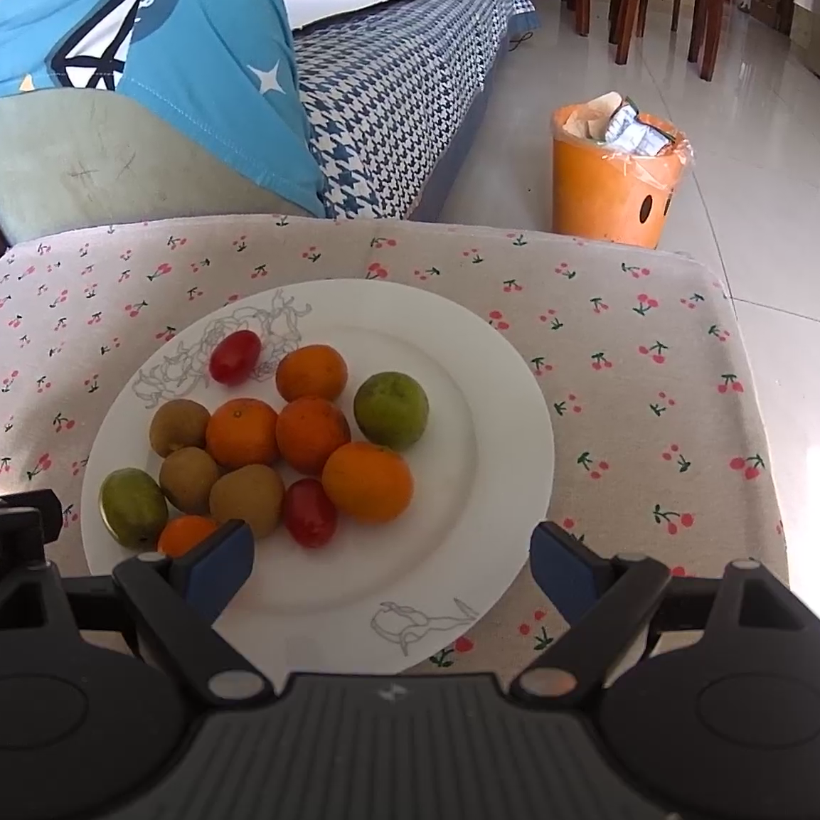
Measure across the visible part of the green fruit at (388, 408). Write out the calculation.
Real span: about 2.9 cm
Edge pixels: (355, 397), (427, 421)
Apparent span = sqrt((427 - 355)^2 + (421 - 397)^2) = 76 px
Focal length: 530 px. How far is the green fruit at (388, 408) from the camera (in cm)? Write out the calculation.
Distance from the camera = focal length * real span / apparent span = 530 * 2.9 / 76 = 20.2 cm
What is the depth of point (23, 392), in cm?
27.7
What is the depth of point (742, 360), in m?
0.231
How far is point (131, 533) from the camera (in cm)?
18.5
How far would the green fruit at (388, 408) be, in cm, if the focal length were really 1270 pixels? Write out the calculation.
Distance from the camera = focal length * real span / apparent span = 1270 * 2.9 / 76 = 48.5 cm
